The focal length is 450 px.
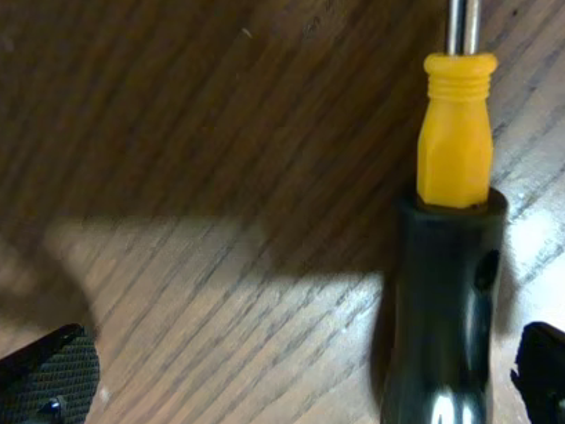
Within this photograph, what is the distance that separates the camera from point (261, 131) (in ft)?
0.269

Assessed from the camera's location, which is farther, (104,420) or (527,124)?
(104,420)

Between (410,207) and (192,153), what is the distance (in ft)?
0.134

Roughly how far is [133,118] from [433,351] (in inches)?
2.73

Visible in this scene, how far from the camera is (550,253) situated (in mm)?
91

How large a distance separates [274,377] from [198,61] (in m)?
0.074

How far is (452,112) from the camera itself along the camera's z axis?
2.69 inches

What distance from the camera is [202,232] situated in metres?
0.092

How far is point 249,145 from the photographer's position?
83mm

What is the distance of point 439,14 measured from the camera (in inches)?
2.84

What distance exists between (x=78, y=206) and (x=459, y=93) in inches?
2.89

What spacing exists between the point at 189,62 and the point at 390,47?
0.034 meters

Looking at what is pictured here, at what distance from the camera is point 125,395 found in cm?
11.3

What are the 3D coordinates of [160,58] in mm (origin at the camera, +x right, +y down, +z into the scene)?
(-21, -26, 77)

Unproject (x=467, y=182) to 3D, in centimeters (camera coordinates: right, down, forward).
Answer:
(3.0, -0.5, 7.1)

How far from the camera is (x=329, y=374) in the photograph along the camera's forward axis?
10.8 cm

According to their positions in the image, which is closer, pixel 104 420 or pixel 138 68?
pixel 138 68

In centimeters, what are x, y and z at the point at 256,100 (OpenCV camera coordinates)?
(-0.5, -2.0, 8.0)

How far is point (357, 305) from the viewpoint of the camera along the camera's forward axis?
0.099m

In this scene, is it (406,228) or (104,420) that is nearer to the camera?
(406,228)

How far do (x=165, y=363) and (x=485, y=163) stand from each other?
0.274 ft
